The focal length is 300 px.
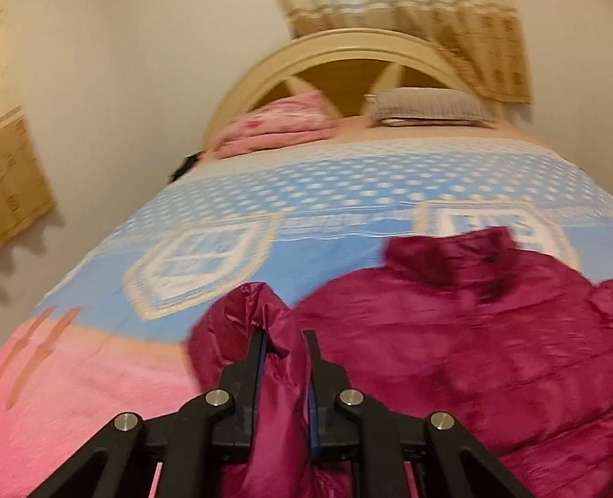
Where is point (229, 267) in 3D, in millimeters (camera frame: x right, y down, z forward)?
(-135, 32, 515)

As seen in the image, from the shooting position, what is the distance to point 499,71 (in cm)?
120.1

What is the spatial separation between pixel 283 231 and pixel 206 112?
5.096 ft

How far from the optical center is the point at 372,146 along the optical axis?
1.031m

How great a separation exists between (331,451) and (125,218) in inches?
80.94

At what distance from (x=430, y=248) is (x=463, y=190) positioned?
376mm

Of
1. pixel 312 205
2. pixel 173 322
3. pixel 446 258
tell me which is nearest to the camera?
pixel 446 258

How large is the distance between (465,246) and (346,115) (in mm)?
1394

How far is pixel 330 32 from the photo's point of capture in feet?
4.367

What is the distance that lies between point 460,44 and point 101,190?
7.512 ft

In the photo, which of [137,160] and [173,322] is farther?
[137,160]

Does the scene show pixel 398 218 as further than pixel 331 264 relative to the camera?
Yes

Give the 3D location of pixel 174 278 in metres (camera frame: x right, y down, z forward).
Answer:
(-0.246, 0.054, 0.521)

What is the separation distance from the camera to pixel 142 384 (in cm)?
31.5

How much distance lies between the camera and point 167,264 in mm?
569

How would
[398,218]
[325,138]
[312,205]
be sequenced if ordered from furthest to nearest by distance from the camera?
[325,138]
[312,205]
[398,218]

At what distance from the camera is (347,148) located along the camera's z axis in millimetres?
1051

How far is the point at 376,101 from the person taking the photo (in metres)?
1.292

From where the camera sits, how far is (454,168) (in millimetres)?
744

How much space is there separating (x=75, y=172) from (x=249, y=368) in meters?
1.833

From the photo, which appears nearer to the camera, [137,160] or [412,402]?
[412,402]

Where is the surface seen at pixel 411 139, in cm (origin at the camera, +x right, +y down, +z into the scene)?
(41.1, -42.0, 105.5)

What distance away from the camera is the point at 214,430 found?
0.063 metres
